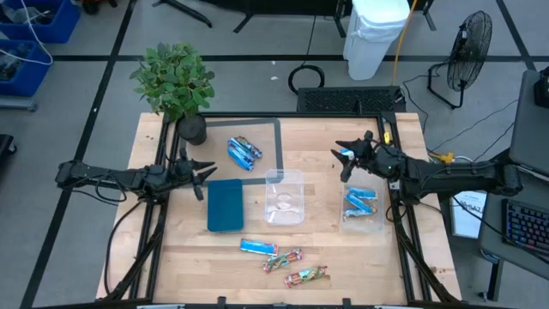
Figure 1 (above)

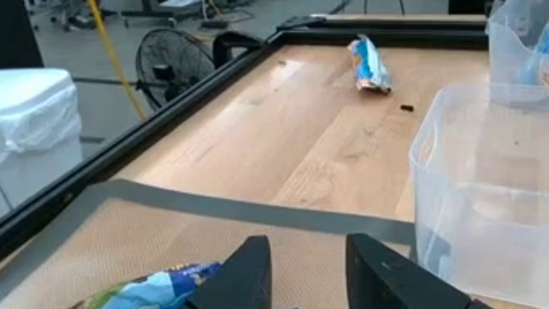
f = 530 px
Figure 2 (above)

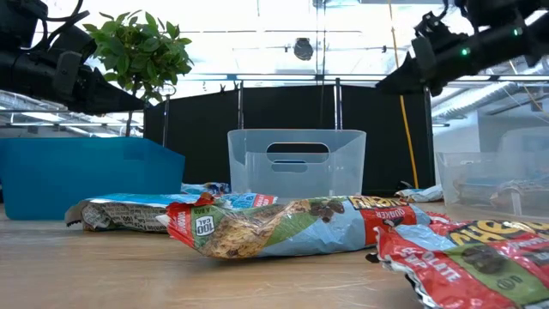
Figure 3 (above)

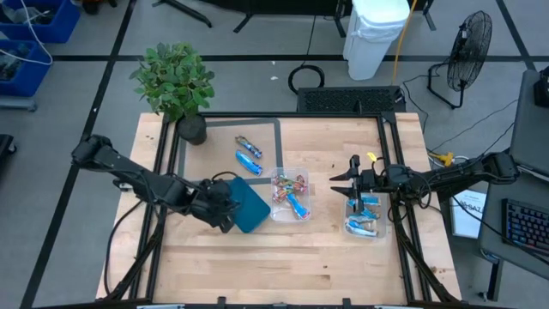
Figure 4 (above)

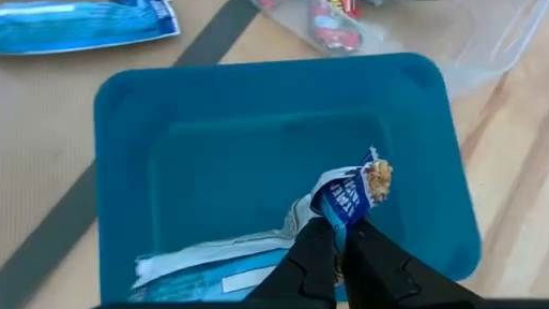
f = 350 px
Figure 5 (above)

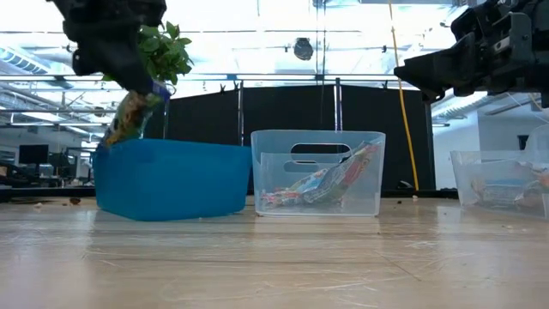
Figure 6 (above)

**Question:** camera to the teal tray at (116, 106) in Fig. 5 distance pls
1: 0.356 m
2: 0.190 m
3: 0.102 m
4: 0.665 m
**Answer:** 2: 0.190 m

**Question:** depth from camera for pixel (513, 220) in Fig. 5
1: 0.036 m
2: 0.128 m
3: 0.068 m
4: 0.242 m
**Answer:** 4: 0.242 m

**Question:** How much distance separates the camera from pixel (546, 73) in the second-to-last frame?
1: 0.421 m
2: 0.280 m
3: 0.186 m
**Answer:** 2: 0.280 m

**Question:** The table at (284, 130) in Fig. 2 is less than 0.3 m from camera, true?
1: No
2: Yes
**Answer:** 1: No

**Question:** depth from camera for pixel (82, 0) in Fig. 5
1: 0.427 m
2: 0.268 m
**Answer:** 2: 0.268 m

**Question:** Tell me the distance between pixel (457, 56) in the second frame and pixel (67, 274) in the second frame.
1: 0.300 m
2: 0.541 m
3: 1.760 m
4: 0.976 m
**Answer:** 2: 0.541 m

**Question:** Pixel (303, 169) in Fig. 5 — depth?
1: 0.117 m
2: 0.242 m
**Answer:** 2: 0.242 m

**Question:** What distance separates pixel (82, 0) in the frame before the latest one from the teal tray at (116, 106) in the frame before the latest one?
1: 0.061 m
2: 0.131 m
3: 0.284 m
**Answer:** 2: 0.131 m

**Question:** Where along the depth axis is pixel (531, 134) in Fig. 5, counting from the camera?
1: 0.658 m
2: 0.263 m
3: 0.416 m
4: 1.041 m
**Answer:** 2: 0.263 m

